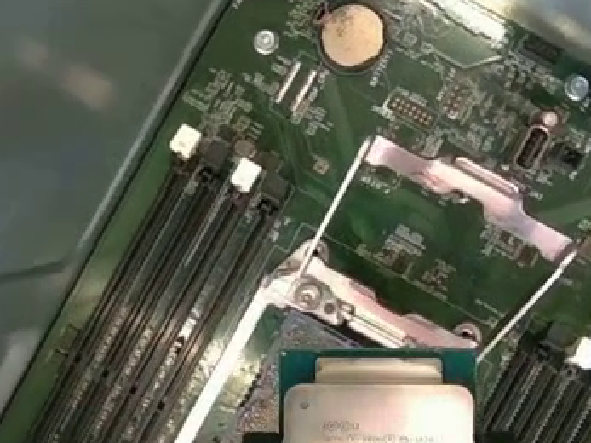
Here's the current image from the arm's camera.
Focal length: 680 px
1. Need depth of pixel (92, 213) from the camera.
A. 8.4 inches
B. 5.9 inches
A. 8.4 inches
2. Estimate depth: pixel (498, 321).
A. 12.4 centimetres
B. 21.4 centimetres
B. 21.4 centimetres
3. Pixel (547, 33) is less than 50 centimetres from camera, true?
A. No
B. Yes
B. Yes
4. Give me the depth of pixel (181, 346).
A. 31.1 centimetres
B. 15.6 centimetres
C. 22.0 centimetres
C. 22.0 centimetres
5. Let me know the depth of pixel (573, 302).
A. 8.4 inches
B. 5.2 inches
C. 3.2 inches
A. 8.4 inches
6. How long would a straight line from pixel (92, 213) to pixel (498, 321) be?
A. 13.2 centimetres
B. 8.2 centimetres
A. 13.2 centimetres
